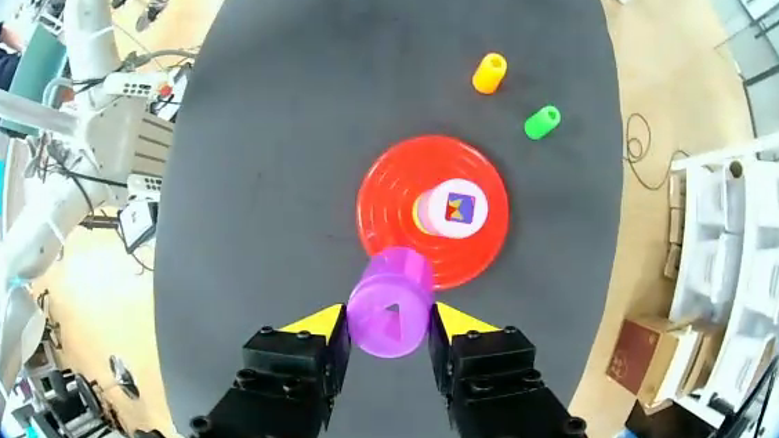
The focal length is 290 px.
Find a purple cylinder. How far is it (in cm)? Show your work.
Pixel: (392, 297)
Edge pixels: (352, 293), (429, 310)
Size in pixels = √((429 − 352)² + (310 − 293)²) = 79 px
Real size ≈ 3.1 cm
Distance = focal length × real size ÷ size in pixels = 290 × 3.1 ÷ 79 = 11.4 cm
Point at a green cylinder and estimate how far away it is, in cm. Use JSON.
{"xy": [543, 122], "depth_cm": 29.6}
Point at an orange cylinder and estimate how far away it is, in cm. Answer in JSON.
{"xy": [491, 72], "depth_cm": 29.5}
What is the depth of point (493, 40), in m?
0.339
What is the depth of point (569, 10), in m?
0.334
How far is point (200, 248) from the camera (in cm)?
34.7
